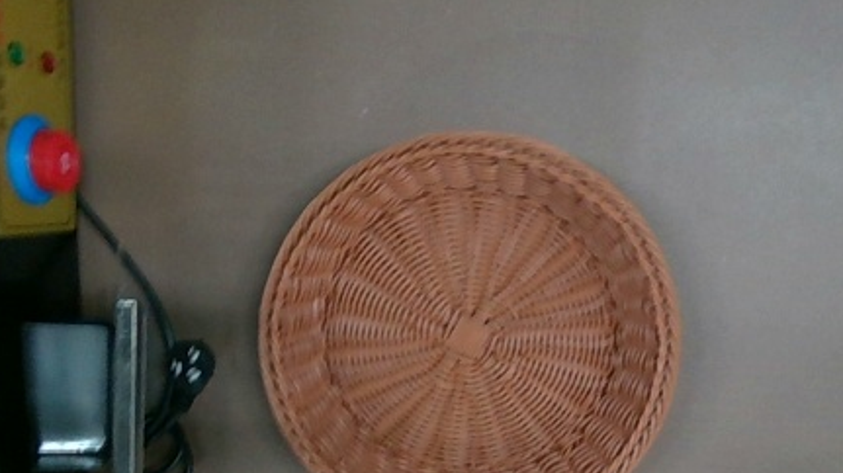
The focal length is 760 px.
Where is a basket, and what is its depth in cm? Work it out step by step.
Pixel: (472, 309)
Endpoints: (261, 337), (679, 337)
Size in pixels = 679 - 261 = 418 px
True size ≈ 29.2 cm
Distance from the camera = focal length × true size / size in pixels = 760 × 29.2 / 418 = 53.1 cm
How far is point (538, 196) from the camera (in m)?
0.535
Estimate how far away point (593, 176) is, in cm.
50.5
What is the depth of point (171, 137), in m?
0.563
